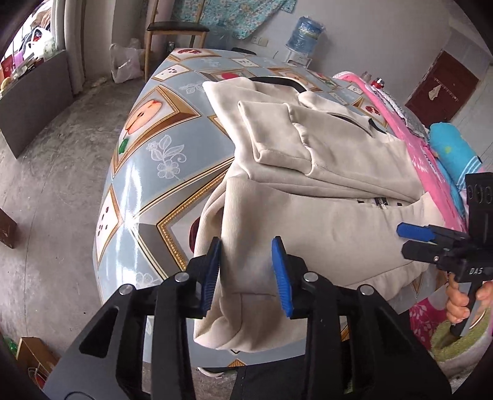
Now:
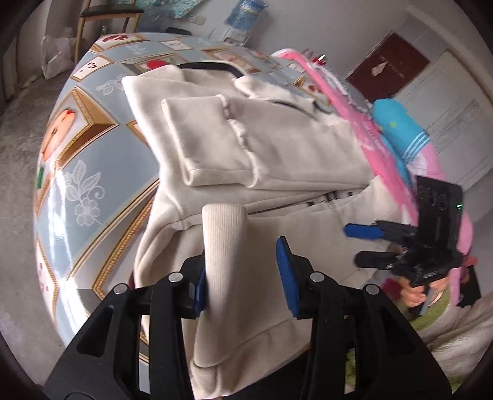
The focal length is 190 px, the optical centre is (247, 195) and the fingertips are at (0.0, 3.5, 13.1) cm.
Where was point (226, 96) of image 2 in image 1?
[291, 105]
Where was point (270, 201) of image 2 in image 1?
[324, 189]
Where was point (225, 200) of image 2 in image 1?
[286, 177]
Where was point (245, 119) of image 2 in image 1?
[307, 124]
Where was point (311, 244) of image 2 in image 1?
[358, 232]
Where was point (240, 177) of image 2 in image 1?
[300, 164]
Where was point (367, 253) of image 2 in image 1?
[415, 243]
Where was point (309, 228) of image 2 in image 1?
[357, 218]
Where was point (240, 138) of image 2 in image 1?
[302, 137]
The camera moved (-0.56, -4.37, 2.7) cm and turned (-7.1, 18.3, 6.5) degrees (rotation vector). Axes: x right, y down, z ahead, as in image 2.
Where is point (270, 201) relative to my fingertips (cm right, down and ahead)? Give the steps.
Same point in image 1: (324, 189)
Lens distortion: small
Without the rotation = (324, 189) rotated by (7.1, -18.3, -6.5) degrees = (258, 161)
Disparity in y = 161 − 201 = -40 px
Pixels from centre = 161 − 195 = -34 px
Depth = (focal length × move down − pixels from centre × move ahead) ÷ disparity = (190 × (-4.37) − (-34) × 2.7) ÷ (-40) = (-830.3 − (-91.8)) ÷ (-40) = -738.5 ÷ (-40) = 18.5 cm
Right of the camera = (x − centre x) × depth ÷ focal length = (270 − 247) × 18.5 ÷ 190 = 2.2 cm
Down from the camera = (y − centre y) × depth ÷ focal length = (201 − 195) × 18.5 ÷ 190 = 0.6 cm
Offset = (right, down, depth) − fingertips = (2.2, 0.6, 18.5) − (0.0, 3.5, 13.1) = (2.2, -2.9, 5.4) cm
Would the fingertips close on that exact spot? no
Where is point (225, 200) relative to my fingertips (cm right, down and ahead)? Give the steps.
Same point in image 1: (286, 177)
Lens distortion: small
Without the rotation = (286, 177) rotated by (7.1, -18.3, -6.5) degrees = (221, 152)
Disparity in y = 152 − 200 = -48 px
Pixels from centre = 152 − 195 = -43 px
Depth = (focal length × move down − pixels from centre × move ahead) ÷ disparity = (190 × (-4.37) − (-43) × 2.7) ÷ (-48) = (-830.3 − (-116.1)) ÷ (-48) = -714.2 ÷ (-48) = 14.9 cm
Right of the camera = (x − centre x) × depth ÷ focal length = (225 − 247) × 14.9 ÷ 190 = -1.7 cm
Down from the camera = (y − centre y) × depth ÷ focal length = (200 − 195) × 14.9 ÷ 190 = 0.4 cm
Offset = (right, down, depth) − fingertips = (-1.7, 0.4, 14.9) − (0.0, 3.5, 13.1) = (-1.7, -3.1, 1.8) cm
Would the fingertips close on that exact spot? no
